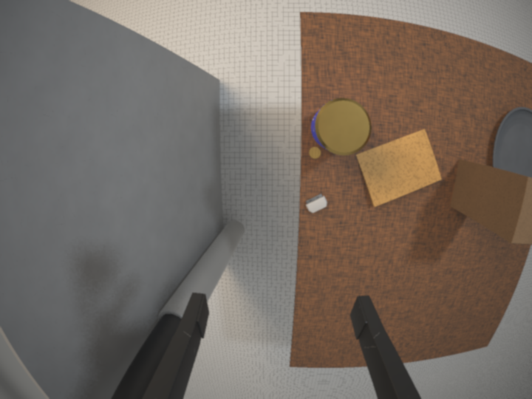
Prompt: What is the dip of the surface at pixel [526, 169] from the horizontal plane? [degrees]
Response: 0°

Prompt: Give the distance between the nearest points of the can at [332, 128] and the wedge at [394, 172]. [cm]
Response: 2.3 centimetres

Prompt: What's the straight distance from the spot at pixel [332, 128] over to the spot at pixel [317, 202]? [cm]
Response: 16.0 centimetres

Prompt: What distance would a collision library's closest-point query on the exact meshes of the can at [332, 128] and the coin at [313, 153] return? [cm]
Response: 0.6 centimetres

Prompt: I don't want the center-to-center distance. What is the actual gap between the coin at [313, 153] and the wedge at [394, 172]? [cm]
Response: 6.1 centimetres

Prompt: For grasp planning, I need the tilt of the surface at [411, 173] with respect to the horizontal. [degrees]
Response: 9°

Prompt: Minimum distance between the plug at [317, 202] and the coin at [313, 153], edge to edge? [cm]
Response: 6.0 centimetres

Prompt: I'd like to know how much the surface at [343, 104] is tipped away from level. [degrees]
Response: 2°

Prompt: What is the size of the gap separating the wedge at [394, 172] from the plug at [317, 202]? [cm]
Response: 7.5 centimetres

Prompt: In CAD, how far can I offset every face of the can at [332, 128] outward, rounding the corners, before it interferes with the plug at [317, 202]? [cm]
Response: 7.6 centimetres

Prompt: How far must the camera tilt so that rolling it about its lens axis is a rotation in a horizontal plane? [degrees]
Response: 16°

